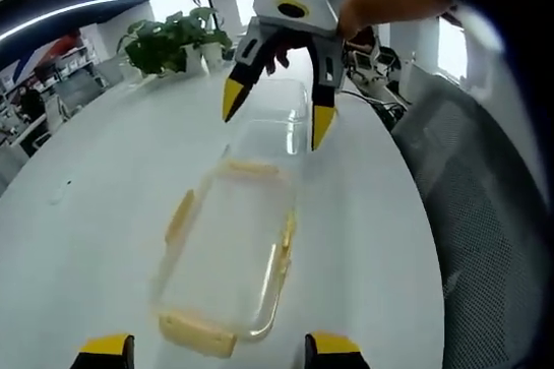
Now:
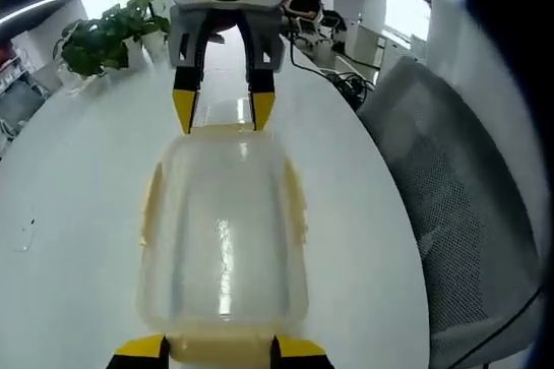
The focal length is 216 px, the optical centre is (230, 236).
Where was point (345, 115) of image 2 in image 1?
[378, 133]
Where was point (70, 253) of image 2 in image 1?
[96, 213]
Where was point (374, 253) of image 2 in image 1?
[389, 259]
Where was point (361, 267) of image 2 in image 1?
[373, 270]
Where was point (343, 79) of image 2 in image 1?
[386, 109]
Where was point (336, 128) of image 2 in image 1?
[368, 143]
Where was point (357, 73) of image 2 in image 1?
[401, 104]
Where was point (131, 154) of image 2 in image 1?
[173, 142]
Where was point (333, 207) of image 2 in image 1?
[352, 208]
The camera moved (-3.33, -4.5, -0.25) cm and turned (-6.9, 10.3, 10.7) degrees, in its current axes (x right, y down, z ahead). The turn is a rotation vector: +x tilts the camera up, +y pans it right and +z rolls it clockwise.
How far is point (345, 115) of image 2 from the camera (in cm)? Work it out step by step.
Match in image 1: (378, 133)
Lens distortion: too large to triangulate
Depth ≈ 30.1 cm
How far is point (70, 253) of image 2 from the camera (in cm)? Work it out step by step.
Match in image 1: (96, 213)
Lens distortion: too large to triangulate
Depth ≈ 23.4 cm
